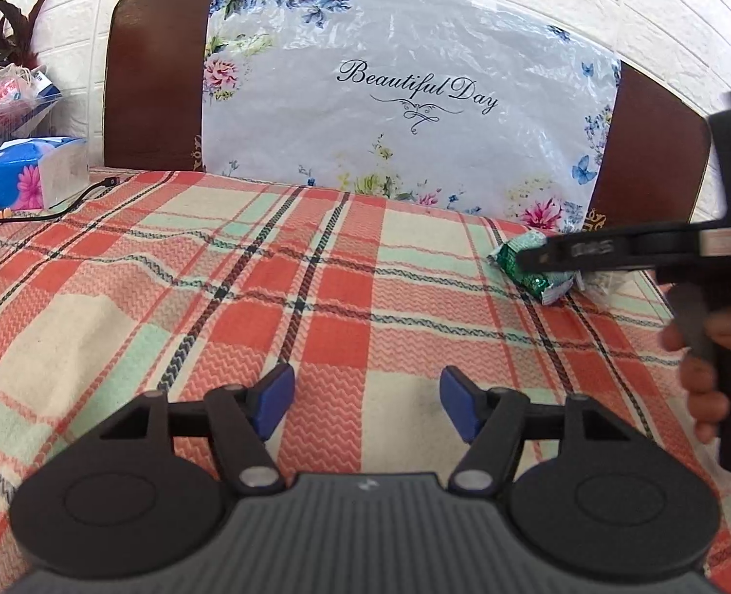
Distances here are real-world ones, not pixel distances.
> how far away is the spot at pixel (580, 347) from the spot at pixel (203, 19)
Estimated: 473 millimeters.
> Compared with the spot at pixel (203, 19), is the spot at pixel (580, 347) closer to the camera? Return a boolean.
true
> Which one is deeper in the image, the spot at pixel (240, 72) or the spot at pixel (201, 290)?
The spot at pixel (240, 72) lies farther out.
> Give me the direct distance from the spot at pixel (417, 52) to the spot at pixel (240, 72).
It comes to 190 millimeters.
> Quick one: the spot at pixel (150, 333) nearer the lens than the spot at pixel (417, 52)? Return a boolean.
true
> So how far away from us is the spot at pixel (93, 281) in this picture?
Estimated at 175 millimeters.
